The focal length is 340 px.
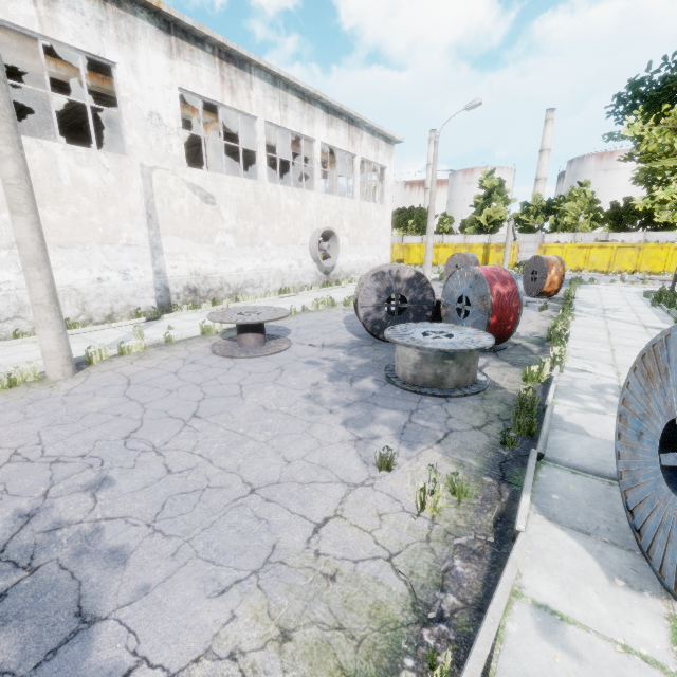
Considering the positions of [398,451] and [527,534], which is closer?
[527,534]

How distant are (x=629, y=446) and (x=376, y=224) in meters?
23.2

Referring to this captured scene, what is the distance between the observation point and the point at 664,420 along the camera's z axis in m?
2.82

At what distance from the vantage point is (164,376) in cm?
696

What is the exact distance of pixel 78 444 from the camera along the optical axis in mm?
4578

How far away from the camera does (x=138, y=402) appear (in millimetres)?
5801

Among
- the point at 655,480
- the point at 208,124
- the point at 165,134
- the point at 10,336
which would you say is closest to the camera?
the point at 655,480

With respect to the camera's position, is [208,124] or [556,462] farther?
[208,124]

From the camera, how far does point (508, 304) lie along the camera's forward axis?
25.9 ft

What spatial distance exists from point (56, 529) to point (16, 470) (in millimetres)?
1471

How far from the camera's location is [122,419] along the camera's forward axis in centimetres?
524

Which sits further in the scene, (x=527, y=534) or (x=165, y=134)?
(x=165, y=134)

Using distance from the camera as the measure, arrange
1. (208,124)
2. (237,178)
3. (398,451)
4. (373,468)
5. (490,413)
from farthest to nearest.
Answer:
(208,124), (237,178), (490,413), (398,451), (373,468)

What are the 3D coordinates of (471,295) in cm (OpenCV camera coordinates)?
(329, -106, 839)

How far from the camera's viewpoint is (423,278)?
884 cm

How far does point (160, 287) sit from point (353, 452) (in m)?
11.3

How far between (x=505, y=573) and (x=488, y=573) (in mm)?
196

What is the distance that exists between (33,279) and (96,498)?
4.92 meters

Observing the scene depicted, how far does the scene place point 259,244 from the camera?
1617 centimetres

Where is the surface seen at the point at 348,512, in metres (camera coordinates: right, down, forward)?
(0.10, 1.76, 3.42)

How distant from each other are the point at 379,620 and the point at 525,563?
1371 mm

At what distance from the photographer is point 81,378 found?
6.85 m

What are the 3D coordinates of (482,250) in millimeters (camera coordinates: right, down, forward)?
(15263, -9337, 35781)
